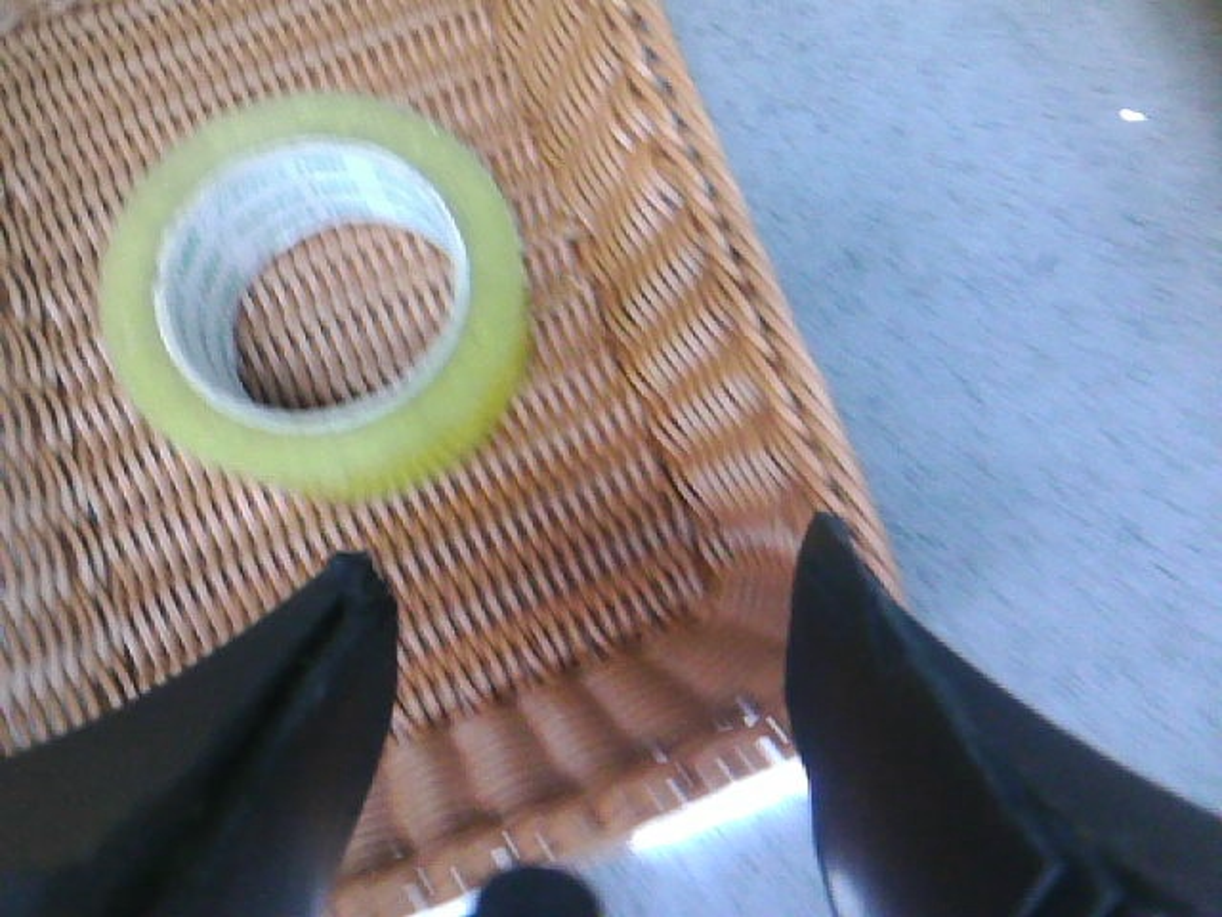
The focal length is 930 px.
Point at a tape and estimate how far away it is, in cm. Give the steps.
Position in the image: (287, 170)
Endpoints: (100, 298), (524, 298)
Apparent span = 524 - 100 = 424 px
Actual span ≈ 11.2 cm
Distance = focal length * actual span / apparent span = 930 * 11.2 / 424 = 24.6 cm
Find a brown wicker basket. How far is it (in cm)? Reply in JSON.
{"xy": [587, 577], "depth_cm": 28.6}
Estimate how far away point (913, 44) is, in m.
0.340
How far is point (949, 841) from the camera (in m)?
0.078
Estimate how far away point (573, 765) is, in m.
0.236
